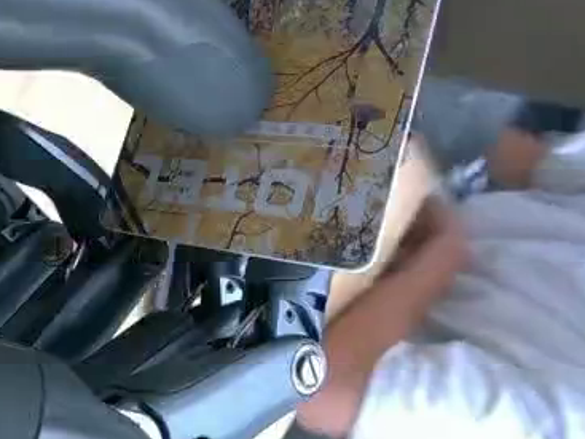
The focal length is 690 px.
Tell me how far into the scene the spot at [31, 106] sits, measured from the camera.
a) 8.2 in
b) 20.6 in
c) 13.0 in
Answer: c)
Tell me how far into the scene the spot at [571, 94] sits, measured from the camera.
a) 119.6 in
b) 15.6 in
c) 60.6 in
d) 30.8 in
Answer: b)
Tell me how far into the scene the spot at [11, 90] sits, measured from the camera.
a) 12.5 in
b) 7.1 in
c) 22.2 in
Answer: a)
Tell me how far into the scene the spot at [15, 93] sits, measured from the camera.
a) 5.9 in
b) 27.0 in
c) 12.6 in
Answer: c)
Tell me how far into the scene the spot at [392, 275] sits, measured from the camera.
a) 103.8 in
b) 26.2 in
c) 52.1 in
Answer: b)
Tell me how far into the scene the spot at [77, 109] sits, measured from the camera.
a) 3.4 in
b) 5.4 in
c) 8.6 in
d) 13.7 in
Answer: d)
